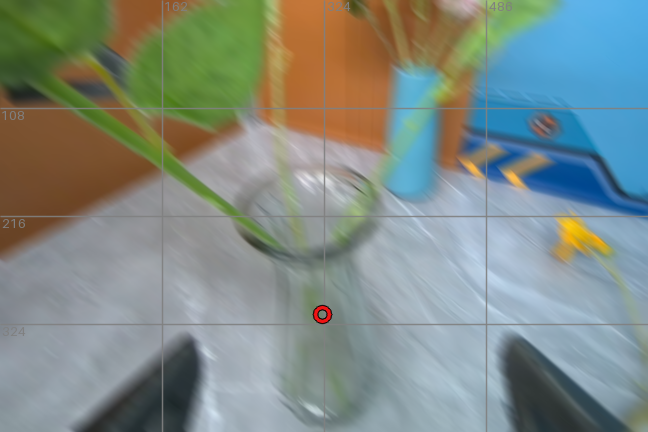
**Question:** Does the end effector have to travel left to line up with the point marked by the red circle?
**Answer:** yes

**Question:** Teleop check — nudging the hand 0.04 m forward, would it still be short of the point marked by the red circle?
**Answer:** yes

